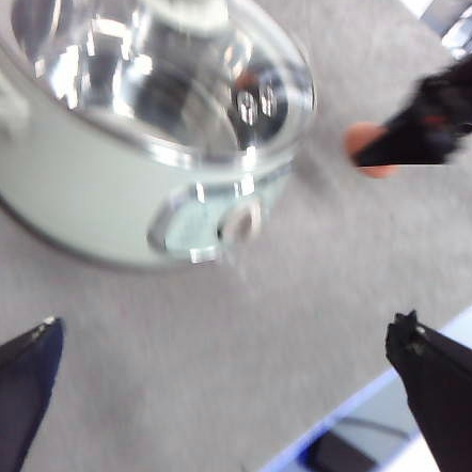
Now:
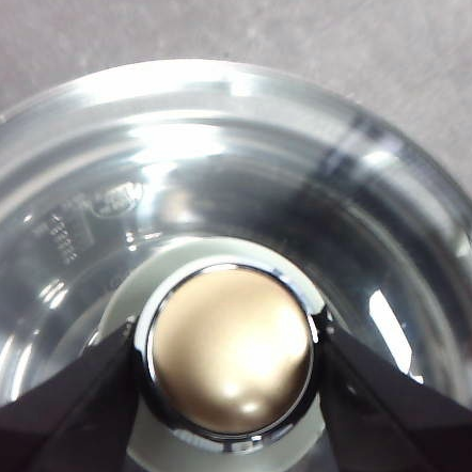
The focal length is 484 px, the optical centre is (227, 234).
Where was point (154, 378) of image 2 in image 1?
out of view
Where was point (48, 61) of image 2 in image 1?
out of view
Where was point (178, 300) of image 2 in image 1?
out of view
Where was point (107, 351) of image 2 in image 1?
on the gripper
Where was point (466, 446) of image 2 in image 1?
on the gripper
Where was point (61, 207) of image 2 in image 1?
out of view
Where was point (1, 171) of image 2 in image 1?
out of view
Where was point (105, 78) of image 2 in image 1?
out of view
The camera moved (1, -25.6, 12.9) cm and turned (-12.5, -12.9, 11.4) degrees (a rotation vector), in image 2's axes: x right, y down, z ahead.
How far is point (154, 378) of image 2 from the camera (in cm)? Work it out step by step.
In image 1: out of view, so can't triangulate
Estimated depth ≈ 10.7 cm
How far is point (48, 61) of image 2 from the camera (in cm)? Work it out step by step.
In image 1: out of view, so can't triangulate
Estimated depth ≈ 40.7 cm
